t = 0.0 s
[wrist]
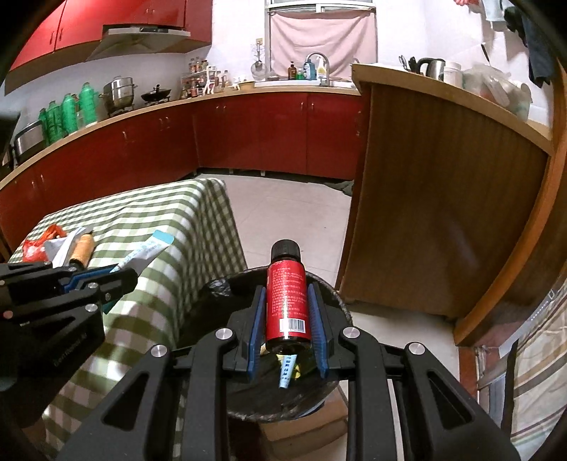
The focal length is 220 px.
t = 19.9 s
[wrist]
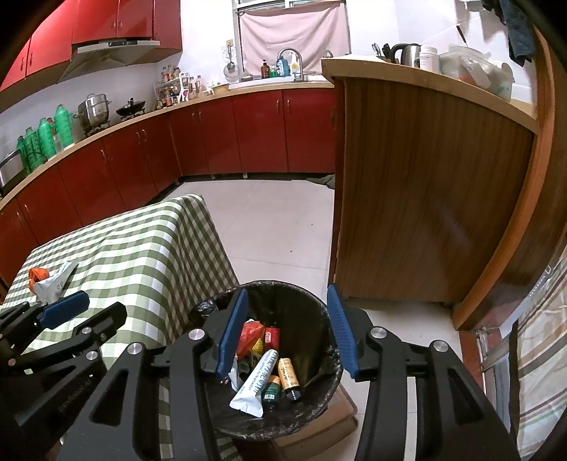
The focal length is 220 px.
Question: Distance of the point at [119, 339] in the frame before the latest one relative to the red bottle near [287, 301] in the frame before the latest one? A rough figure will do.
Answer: About 5 inches apart.

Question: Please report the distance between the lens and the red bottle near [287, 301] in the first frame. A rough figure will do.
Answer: Roughly 4 inches from the viewpoint.

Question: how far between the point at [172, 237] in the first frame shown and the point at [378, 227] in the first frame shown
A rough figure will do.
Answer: It's about 20 inches.

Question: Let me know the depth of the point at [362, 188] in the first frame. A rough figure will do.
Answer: Looks like 20 inches.

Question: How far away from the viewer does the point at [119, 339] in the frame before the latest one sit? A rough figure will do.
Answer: Estimated at 4 inches.

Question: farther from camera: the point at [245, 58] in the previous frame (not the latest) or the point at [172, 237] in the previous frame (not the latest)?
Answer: I think the point at [245, 58] in the previous frame (not the latest).

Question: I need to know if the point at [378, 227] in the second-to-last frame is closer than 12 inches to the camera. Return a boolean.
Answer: False

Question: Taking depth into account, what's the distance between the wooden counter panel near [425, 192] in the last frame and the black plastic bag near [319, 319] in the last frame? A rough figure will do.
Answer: The distance is about 16 inches.

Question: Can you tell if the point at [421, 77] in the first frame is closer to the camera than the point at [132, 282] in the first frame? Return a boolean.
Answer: False

